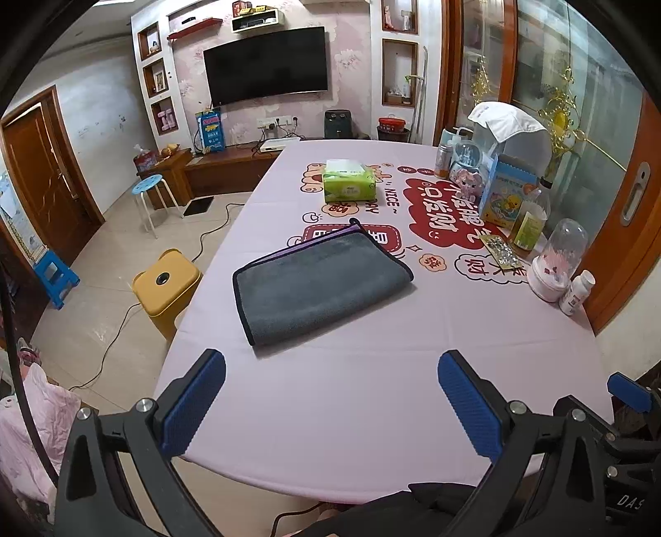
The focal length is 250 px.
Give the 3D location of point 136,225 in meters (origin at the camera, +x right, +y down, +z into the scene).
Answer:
(-2.000, -0.573, 2.047)

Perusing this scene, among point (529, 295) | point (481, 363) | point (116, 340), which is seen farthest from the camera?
point (116, 340)

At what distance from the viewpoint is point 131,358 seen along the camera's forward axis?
3.671 ft

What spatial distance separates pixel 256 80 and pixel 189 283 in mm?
1925

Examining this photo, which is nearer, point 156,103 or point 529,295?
point 529,295

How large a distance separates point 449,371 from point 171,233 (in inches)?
91.46

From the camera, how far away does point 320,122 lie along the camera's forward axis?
6.568ft

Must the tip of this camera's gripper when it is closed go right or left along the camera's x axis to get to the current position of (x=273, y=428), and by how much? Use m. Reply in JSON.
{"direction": "left", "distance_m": 0.075}

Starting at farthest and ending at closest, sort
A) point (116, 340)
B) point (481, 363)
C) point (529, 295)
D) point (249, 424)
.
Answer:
point (116, 340), point (529, 295), point (481, 363), point (249, 424)

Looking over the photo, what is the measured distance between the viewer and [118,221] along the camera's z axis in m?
2.177

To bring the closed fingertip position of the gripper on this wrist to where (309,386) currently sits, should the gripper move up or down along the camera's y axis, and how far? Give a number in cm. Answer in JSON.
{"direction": "down", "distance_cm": 11.5}

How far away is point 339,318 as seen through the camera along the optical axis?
0.404 metres

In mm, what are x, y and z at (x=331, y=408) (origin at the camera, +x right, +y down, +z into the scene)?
(3, 174, 313)

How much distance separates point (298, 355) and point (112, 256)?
246.4 centimetres

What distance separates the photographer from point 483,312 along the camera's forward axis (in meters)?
0.400

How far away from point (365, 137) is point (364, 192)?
1813mm

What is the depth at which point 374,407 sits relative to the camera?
31.2cm

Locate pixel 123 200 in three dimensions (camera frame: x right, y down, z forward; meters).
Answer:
(-2.814, -1.086, 2.502)

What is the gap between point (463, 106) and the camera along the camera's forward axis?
1191mm

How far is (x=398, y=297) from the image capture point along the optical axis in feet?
1.425

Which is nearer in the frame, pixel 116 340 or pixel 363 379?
pixel 363 379

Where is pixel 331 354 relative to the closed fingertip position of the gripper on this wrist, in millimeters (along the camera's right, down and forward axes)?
(4, 76, 238)

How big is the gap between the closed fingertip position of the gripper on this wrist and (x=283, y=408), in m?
0.241

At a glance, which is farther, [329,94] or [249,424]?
[329,94]

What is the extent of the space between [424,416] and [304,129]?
7.888 ft

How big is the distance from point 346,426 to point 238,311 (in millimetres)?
241

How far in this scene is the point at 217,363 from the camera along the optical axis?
0.098 metres
